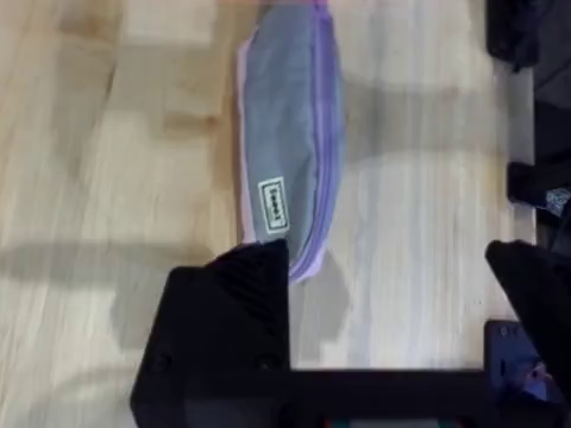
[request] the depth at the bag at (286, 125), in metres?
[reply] ~0.311 metres
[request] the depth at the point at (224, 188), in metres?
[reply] ~0.367 metres
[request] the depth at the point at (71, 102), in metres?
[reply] ~0.338 metres
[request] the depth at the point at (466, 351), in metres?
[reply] ~0.421 metres
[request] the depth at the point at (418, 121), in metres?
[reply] ~0.447 metres
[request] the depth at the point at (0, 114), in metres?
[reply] ~0.321 metres
